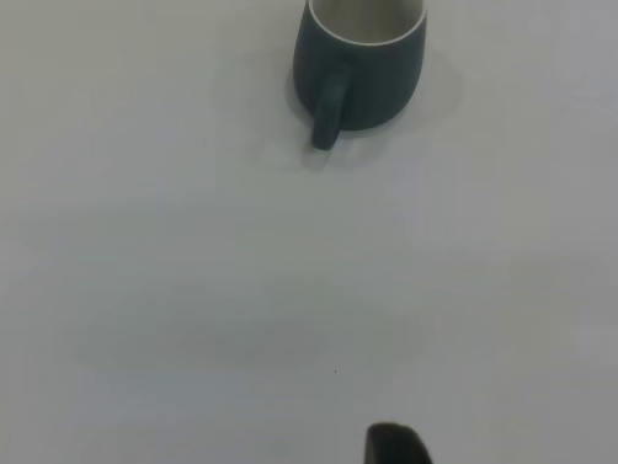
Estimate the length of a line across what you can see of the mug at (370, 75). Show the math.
Actual size ≈ 8.5 cm
Endpoints: (293, 75), (419, 75)
Size in the image = 419 - 293 = 126 px
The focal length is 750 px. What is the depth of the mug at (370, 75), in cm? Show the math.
Distance from the camera = focal length × actual size / size in the image = 750 × 8.5 / 126 = 50.6 cm
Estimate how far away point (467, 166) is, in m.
0.510
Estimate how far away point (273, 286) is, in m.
0.470
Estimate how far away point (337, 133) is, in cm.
51.6
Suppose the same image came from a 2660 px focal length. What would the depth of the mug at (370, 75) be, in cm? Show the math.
Distance from the camera = focal length × actual size / size in the image = 2660 × 8.5 / 126 = 179.4 cm
